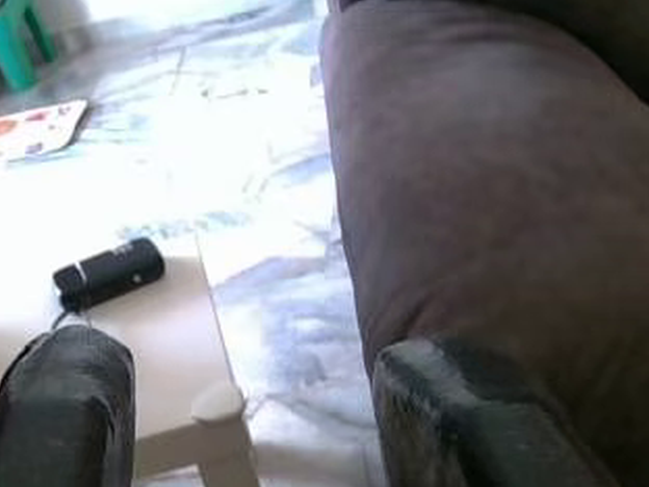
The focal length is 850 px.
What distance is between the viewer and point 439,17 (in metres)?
0.879

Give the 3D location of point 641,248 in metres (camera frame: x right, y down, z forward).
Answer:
(0.156, 0.004, 0.450)

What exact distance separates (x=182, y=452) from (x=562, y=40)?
543 millimetres

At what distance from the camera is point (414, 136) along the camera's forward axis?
1.971ft

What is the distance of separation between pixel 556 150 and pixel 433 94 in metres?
0.159

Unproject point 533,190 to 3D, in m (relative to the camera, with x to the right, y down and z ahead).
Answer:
(0.115, -0.029, 0.499)

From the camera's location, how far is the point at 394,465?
9.6cm

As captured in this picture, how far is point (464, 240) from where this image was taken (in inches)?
18.90

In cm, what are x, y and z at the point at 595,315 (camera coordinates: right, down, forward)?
(12.8, 3.5, 42.4)

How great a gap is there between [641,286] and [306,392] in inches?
33.92

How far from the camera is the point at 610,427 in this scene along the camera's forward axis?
41.8 centimetres

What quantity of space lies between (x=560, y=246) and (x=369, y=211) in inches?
5.57

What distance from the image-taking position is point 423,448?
8.3 centimetres

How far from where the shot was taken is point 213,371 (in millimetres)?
788

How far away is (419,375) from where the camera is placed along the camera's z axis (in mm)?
90

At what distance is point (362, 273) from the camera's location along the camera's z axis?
20.68 inches

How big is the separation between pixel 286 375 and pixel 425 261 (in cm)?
84.0
